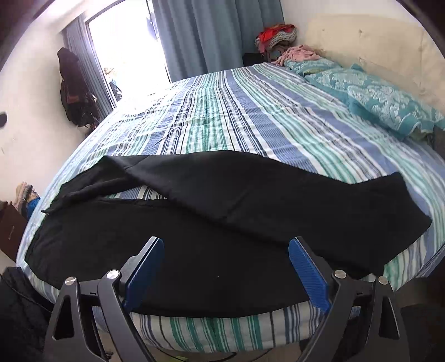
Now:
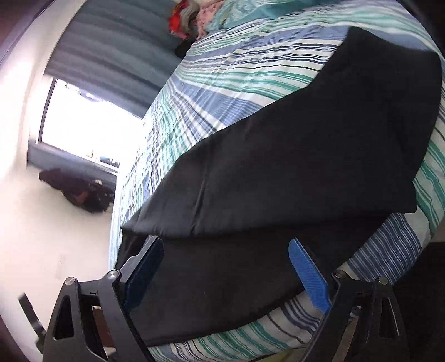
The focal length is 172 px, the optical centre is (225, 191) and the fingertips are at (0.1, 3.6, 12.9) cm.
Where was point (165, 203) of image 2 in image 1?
[188, 176]
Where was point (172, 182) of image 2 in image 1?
[207, 166]
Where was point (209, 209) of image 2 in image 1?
[247, 213]
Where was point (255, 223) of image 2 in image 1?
[281, 239]
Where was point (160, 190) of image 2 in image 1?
[185, 161]
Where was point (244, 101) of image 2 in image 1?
[302, 155]
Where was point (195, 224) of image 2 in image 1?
[228, 216]
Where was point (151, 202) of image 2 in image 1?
[166, 162]
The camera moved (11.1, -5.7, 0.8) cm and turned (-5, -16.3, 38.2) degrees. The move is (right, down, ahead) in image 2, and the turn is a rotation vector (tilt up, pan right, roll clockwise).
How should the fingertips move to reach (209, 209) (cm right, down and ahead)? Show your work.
In image 1: (247, 213)
Lens distortion: small
Corrected for the turn = (247, 213) rotated by (5, 16.3, -38.2) degrees = (301, 164)
Parallax in x = 301 - 209 = 92 px
Pixels from centre = 301 - 225 = 76 px
Depth = (focal length * move right - pixels from centre * move ahead) / parallax = (172 * 11.1 - 76 * 0.8) / 92 = (1909.2 - 60.8) / 92 = 1848.4 / 92 = 20.1 cm
Right of the camera = (x - centre x) * depth / focal length = (209 - 225) * 20.1 / 172 = -1.9 cm
Down from the camera = (y - centre y) * depth / focal length = (209 - 191) * 20.1 / 172 = 2.1 cm
From the fingertips = (right, down, depth) - fingertips = (-1.9, 2.1, 20.1) - (0.1, 3.6, 12.9) = (-2.0, -1.5, 7.2) cm
Between the fingers? no
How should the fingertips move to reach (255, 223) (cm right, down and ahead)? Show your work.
In image 1: (281, 239)
Lens distortion: too large to triangulate
Depth by eye: about 14.3 cm
Right of the camera = (x - centre x) * depth / focal length = (255 - 225) * 14.3 / 172 = 2.5 cm
Down from the camera = (y - centre y) * depth / focal length = (223 - 191) * 14.3 / 172 = 2.7 cm
From the fingertips = (right, down, depth) - fingertips = (2.5, 2.7, 14.3) - (0.1, 3.6, 12.9) = (2.4, -0.9, 1.4) cm
Between the fingers? no
